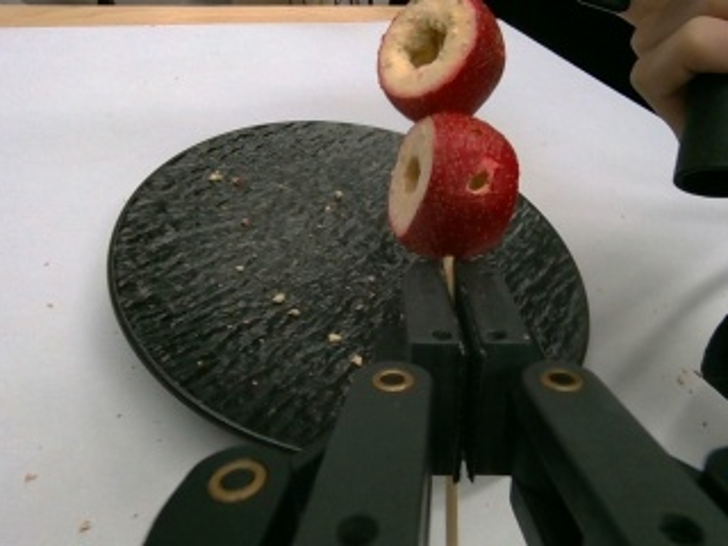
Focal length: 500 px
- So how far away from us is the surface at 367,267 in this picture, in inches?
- Roughly 9 inches.
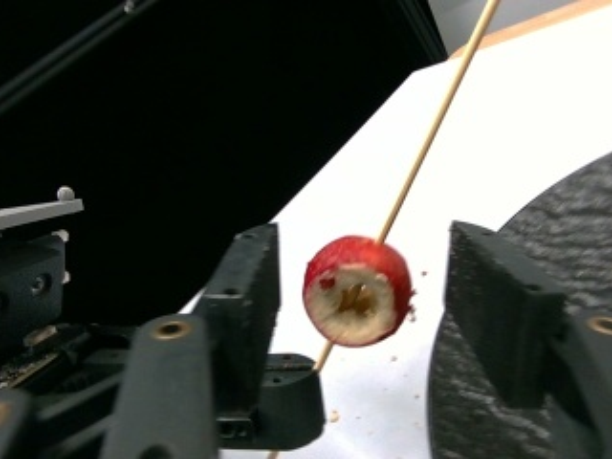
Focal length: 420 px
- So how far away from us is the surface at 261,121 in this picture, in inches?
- Roughly 51 inches.
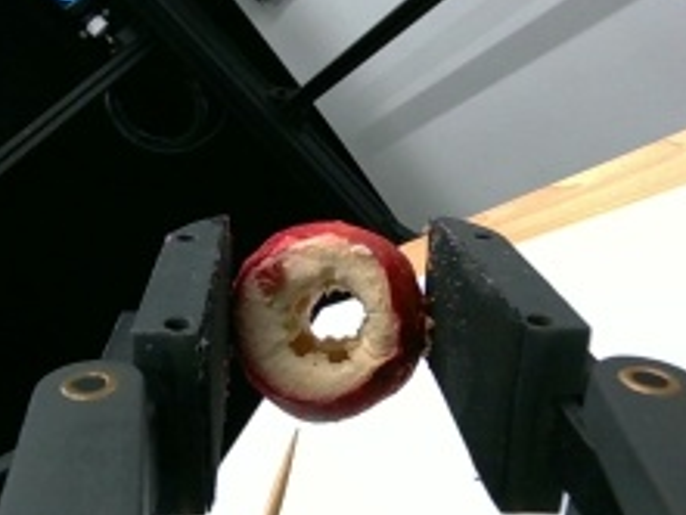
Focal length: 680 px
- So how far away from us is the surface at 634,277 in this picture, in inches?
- Roughly 13 inches.
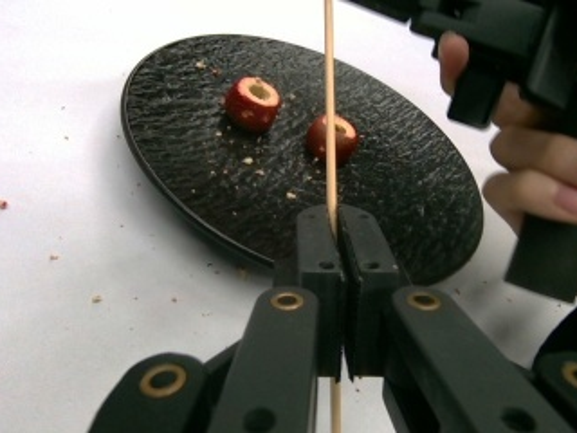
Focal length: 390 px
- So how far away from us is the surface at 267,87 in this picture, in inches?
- Roughly 9 inches.
